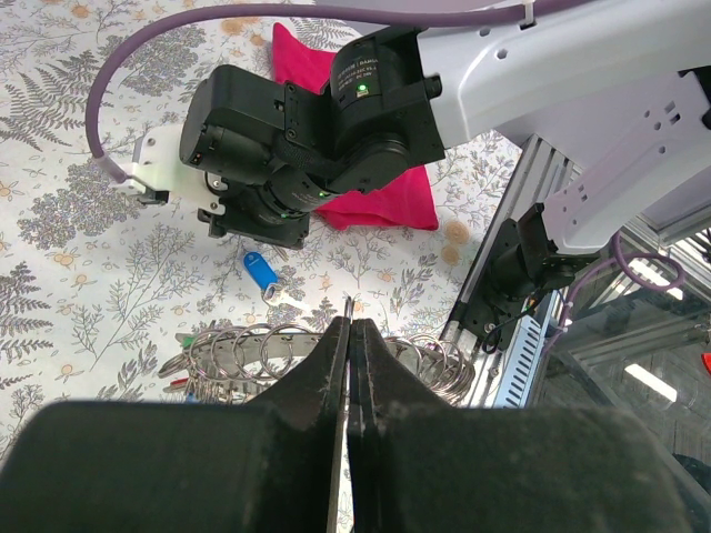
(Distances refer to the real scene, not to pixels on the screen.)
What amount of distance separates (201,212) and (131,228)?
0.438 feet

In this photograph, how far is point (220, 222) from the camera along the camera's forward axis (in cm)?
36.2

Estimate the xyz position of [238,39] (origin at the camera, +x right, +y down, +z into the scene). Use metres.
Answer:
(-0.171, -0.332, 0.611)

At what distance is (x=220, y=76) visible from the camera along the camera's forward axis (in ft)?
0.839

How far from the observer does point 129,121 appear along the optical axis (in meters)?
0.504

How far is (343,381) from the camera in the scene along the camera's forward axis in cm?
8.8

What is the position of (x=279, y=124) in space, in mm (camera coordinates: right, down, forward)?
(-49, -91, 266)

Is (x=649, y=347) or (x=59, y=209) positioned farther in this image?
(x=649, y=347)

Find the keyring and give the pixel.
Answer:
(267,294)

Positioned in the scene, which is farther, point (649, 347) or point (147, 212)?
point (649, 347)

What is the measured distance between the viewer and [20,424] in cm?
36.0

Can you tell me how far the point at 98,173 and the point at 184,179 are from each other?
0.631 ft

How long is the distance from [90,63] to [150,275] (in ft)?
0.946

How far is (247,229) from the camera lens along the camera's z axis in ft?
1.235

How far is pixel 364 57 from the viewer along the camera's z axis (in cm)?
26.2

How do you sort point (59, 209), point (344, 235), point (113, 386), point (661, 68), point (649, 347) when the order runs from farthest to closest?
point (649, 347)
point (344, 235)
point (59, 209)
point (113, 386)
point (661, 68)

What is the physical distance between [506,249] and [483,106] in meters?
0.382

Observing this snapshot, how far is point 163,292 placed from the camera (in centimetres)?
44.1
